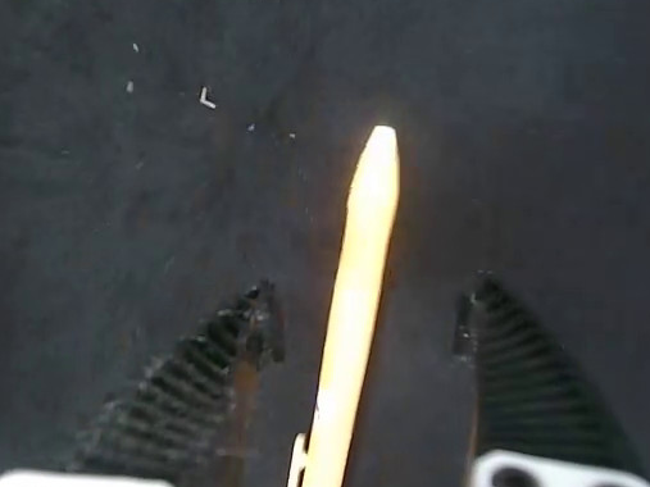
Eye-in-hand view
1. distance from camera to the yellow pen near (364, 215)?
13.9cm
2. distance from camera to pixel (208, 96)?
13.1cm
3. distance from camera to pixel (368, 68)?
13.1cm
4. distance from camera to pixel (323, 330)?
15.3cm
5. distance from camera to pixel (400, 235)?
14.5cm
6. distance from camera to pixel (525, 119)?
13.6cm
